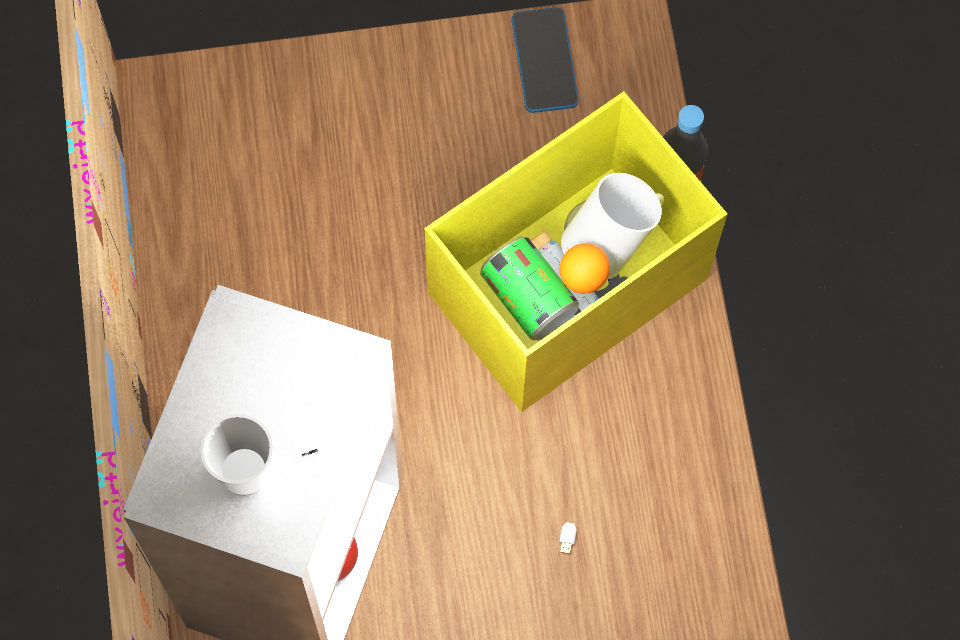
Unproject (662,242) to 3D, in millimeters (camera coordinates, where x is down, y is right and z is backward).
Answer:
(-100, 235, -2865)

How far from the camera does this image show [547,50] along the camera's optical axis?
294.9 centimetres

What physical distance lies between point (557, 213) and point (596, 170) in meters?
0.075

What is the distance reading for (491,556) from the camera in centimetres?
272.8

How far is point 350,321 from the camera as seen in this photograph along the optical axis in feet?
9.280

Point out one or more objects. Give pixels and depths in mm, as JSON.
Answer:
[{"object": "cup", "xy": [238, 452], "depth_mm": 2211}, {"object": "phone", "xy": [544, 60], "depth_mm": 2944}]

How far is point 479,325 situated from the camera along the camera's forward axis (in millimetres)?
2698

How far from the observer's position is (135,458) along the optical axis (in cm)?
255.3

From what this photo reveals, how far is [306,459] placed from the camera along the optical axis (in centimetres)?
221.3

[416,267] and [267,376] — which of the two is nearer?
[267,376]

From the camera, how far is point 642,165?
278.5 cm

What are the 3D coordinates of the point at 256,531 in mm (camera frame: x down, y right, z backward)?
(208, -220, -2188)

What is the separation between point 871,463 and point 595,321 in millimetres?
926

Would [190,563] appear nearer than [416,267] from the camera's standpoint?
Yes

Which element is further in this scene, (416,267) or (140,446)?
(416,267)

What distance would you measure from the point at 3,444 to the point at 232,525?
52.31 inches

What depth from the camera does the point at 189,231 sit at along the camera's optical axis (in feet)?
9.409

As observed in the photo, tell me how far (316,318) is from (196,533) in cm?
25.1
